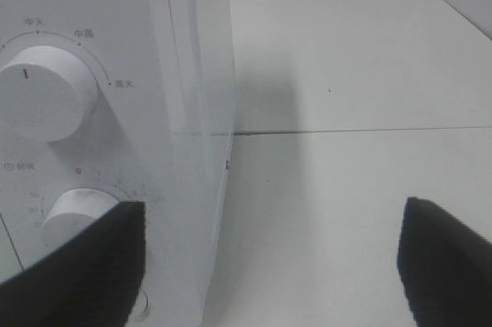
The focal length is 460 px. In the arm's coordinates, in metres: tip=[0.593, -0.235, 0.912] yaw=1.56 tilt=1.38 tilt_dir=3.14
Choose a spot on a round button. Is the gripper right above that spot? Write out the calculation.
Round button: at (46, 90)
Spot straight below the gripper: below the picture
Offset right in the picture ~ -0.089 m
Offset up in the picture ~ 0.074 m
Picture right, in the arm's axes = (cos(yaw), sin(yaw)) = (cos(1.56), sin(1.56)) = (0.011, 1.000)
Picture up, in the arm's axes = (-sin(yaw), cos(yaw)) = (-1.000, 0.011)
Move = offset right * picture right + offset up * picture up = -0.089 * (0.011, 1.000) + 0.074 * (-1.000, 0.011) = (-0.075, -0.088) m
Target = tip + move = (0.593, -0.235) + (-0.075, -0.088) = (0.518, -0.323) m
Length of the move = sqrt((-0.075)**2 + (-0.088)**2) = 0.116 m
Lined up (within 0.02 m)? 0.116 >= 0.02, so no
